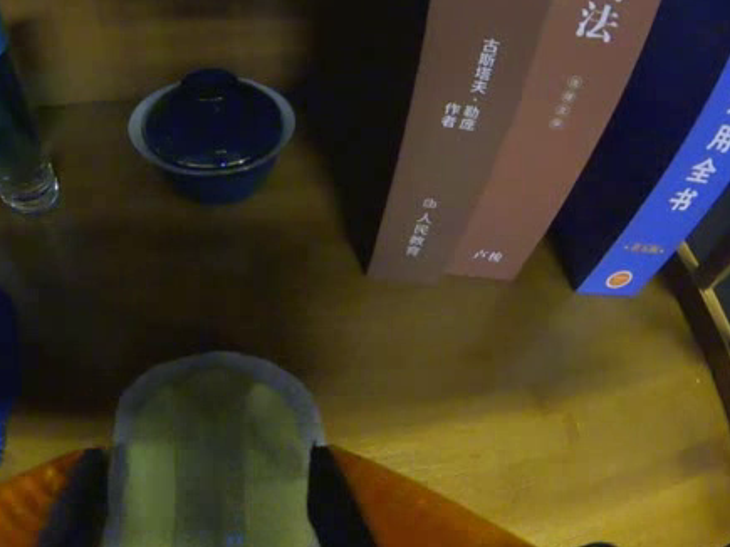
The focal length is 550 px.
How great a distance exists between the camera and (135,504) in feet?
0.46

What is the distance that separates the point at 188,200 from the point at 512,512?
0.22 metres

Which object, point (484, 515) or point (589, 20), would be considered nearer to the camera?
point (589, 20)

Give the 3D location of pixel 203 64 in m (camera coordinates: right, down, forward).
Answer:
(-0.090, -0.143, 0.294)

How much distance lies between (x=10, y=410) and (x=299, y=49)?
26.9 centimetres

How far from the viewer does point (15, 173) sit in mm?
219

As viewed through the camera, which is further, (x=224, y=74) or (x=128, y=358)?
(x=224, y=74)

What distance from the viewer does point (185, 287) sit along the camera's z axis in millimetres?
233

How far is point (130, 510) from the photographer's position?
0.14m

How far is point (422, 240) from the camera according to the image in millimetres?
230

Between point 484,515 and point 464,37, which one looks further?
point 484,515

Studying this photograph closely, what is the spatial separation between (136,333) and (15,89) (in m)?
0.13

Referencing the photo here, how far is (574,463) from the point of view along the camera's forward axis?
208 mm

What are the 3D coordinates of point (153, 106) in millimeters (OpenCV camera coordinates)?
(-97, -91, 235)

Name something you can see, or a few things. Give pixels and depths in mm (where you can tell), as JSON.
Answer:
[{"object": "pale packet", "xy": [213, 507]}, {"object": "wooden countertop", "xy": [536, 406], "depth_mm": 223}]

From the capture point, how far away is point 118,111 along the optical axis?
11.80 inches

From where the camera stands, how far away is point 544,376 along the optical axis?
232mm

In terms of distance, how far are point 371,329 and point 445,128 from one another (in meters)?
0.10
